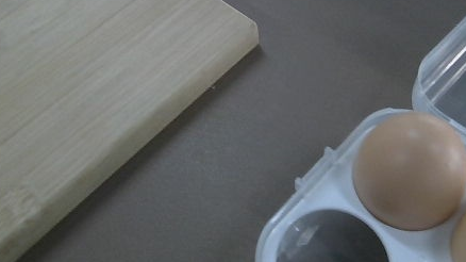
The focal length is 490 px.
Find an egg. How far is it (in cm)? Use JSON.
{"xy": [412, 164], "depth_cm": 17.7}
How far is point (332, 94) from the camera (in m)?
0.262
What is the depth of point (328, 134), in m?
0.249
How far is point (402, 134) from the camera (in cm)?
18.3
